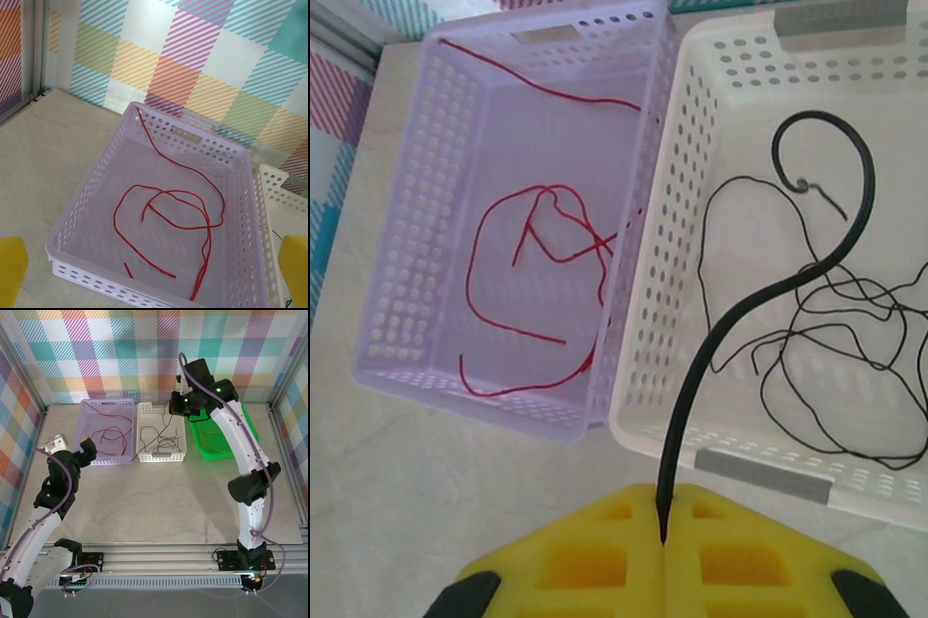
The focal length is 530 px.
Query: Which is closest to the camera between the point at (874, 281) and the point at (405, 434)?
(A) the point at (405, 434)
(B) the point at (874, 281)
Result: (B)
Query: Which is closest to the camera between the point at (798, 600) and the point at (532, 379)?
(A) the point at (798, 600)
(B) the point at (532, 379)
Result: (A)
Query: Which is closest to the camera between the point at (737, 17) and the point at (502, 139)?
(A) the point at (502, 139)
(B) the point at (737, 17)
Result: (B)
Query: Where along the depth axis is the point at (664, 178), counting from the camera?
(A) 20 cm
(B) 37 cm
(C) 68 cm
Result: (B)
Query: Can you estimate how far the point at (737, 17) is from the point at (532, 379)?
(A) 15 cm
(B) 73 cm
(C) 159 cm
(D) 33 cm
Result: (D)
